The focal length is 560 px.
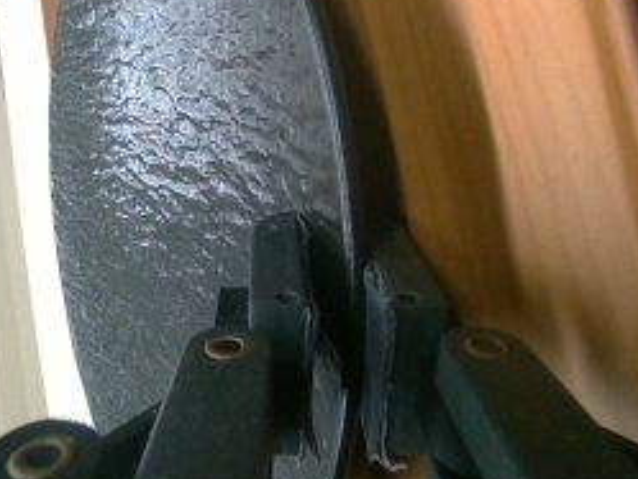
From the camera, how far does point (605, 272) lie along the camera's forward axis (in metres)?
0.082

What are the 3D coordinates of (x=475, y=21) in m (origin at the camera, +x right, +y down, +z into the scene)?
(0.025, -0.035, 0.092)

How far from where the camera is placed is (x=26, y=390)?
4.435ft

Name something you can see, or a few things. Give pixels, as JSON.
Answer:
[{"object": "plate", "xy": [196, 152]}]

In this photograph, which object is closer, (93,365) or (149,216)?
(149,216)

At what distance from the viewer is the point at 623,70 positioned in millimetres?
76

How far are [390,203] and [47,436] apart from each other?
59 mm

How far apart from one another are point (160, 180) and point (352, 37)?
0.100m

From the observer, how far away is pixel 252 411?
62 millimetres

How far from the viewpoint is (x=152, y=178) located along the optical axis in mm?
177

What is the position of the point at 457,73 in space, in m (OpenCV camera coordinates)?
(0.023, -0.028, 0.096)

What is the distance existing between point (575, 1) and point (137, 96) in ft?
0.457

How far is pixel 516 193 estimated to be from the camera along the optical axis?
3.57 inches

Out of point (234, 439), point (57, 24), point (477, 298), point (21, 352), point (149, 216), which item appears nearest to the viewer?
point (234, 439)

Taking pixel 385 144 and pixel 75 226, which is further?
pixel 75 226

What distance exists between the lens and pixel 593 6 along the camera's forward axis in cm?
7.7

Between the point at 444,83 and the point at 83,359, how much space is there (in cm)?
20.3

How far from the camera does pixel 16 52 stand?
1.378 ft
